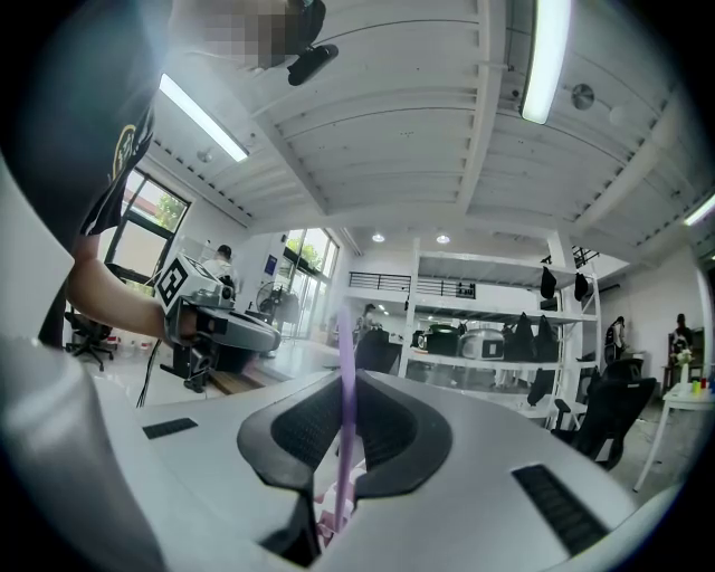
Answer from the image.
**Question:** Which is the far one, the point at 250,189 or the point at 226,387? Use a full sentence.
**Answer:** Out of the point at 250,189 and the point at 226,387, the one further from the camera is the point at 250,189.

**Question:** Is the point at 213,202 less than 1.4 metres from the camera? Reply YES or NO.
**Answer:** NO.

**Question:** What's the as-the-crow-flies distance from the point at 213,202 to the point at 258,194? (Unit: meters) Use a full sentence.
**Answer:** The estimated distance from the point at 258,194 to the point at 213,202 is 0.9 metres.

**Question:** How far are the point at 437,261 and the point at 447,352 from each other? (Unit: meters) Use a full sentence.
**Answer:** The distance separating the point at 437,261 and the point at 447,352 is roughly 0.8 metres.

**Question:** Could you estimate how much farther the point at 258,194 is from the camera than the point at 447,352? (Unit: meters) Use a full sentence.
**Answer:** In this image, the point at 258,194 is behind the point at 447,352 by roughly 1.1 metres.

**Question:** depth of the point at 240,148
(Unit: meters) Use a full sentence.
**Answer:** The distance between the camera and the point at 240,148 comes out to 1.1 metres.

**Question:** distance camera the point at 437,261
(Unit: meters) Use a full sentence.
**Answer:** The point at 437,261 appears at a camera distance of 1.4 metres.

